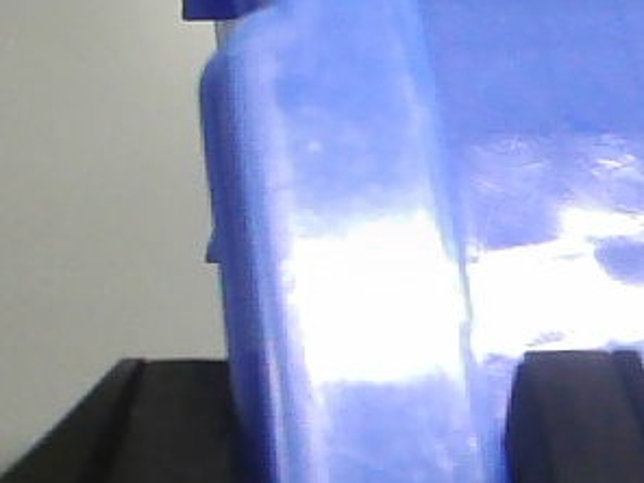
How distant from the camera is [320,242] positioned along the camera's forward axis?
9.9cm

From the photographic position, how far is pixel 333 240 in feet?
0.33

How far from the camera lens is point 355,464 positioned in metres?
0.09

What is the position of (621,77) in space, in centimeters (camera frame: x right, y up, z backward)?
(8.7, 4.8, -30.8)

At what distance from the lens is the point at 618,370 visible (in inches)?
3.82

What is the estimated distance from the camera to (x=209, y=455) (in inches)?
3.55

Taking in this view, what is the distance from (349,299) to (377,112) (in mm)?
19

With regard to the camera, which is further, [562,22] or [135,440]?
[562,22]

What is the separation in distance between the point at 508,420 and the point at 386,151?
0.03 meters

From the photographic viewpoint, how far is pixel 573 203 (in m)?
0.30

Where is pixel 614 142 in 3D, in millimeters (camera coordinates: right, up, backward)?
(81, 27, -295)

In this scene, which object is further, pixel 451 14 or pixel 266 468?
pixel 451 14

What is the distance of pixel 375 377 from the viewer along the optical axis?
9.6 centimetres

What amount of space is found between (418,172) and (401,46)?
0.01 metres

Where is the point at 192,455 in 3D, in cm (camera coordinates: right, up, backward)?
(-1.0, -1.7, -9.0)

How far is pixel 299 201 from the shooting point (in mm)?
100

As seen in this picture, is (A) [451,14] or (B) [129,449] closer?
(B) [129,449]

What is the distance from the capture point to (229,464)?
91 millimetres

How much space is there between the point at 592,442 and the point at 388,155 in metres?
0.03
